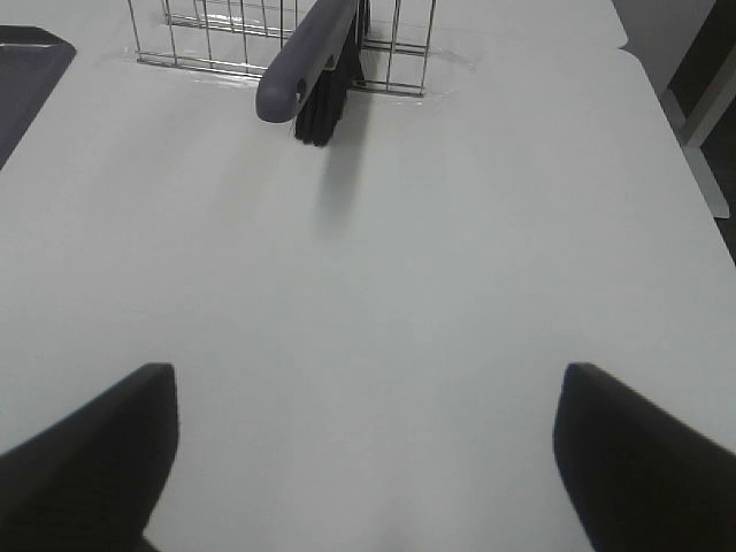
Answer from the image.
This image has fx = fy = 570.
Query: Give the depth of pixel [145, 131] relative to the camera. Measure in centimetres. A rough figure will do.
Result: 53 cm.
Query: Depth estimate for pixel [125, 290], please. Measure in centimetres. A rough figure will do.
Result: 42 cm.
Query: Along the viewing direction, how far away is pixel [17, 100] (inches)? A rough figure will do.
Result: 21 in.
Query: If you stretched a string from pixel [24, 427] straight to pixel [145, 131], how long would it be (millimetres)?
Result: 284 mm.
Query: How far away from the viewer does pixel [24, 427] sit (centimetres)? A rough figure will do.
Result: 35 cm.
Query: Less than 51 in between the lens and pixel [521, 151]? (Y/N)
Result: Y.
